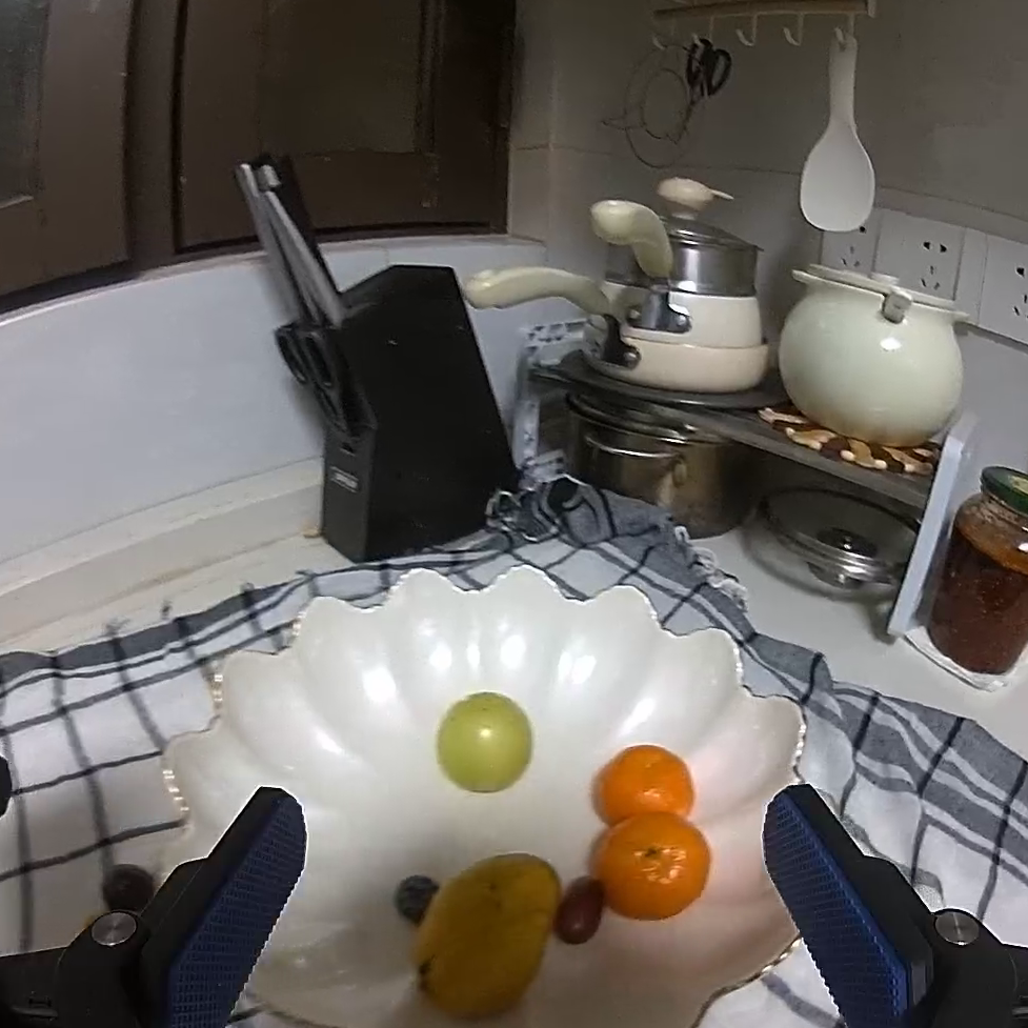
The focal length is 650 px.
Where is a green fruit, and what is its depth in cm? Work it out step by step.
Location: (483, 742)
Edge pixels: (485, 692), (485, 793)
Apparent size = 793 - 692 = 101 px
True size ≈ 5.0 cm
Depth = focal length * true size / apparent size = 650 * 5.0 / 101 = 32.2 cm
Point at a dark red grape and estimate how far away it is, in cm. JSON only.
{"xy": [580, 910], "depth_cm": 24.4}
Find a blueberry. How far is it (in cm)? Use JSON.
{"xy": [415, 900], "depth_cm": 25.1}
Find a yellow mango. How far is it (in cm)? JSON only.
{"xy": [488, 936], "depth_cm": 21.6}
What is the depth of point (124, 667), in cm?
38.8
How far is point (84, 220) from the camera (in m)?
0.333
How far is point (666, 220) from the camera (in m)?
0.485
